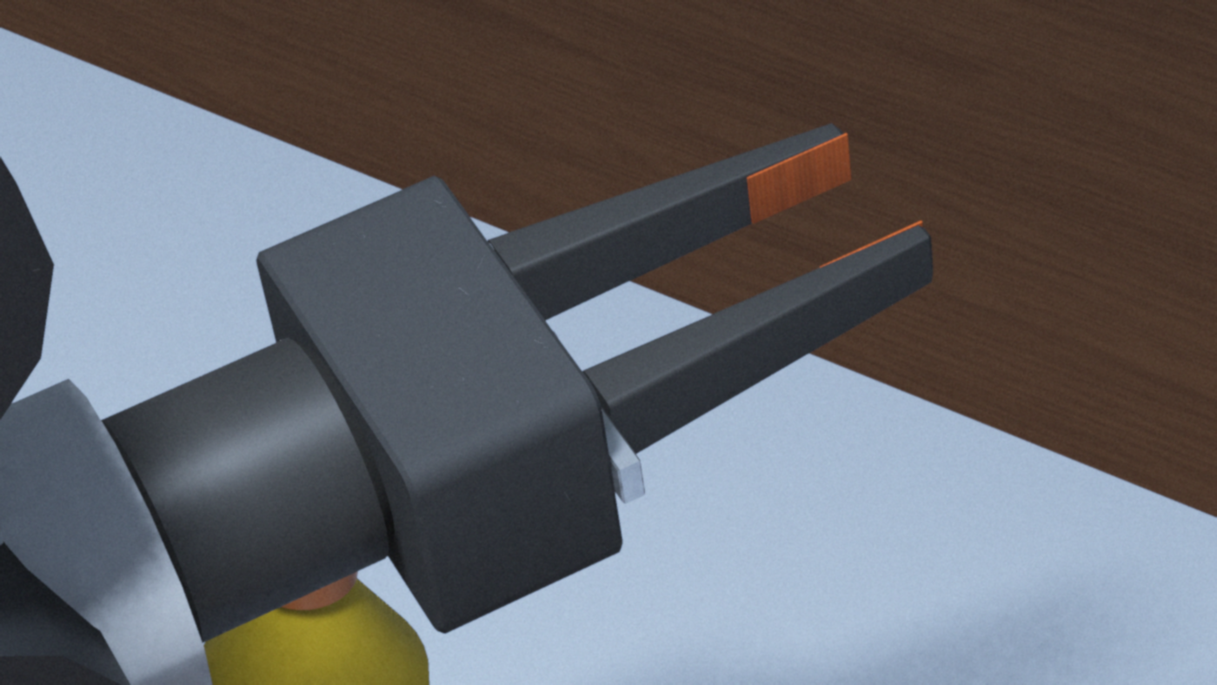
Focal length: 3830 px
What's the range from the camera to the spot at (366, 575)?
1.31 m.
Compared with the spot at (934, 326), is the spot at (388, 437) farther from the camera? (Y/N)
N.
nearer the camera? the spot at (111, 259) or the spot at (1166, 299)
The spot at (111, 259).
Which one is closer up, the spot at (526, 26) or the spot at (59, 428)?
The spot at (59, 428).
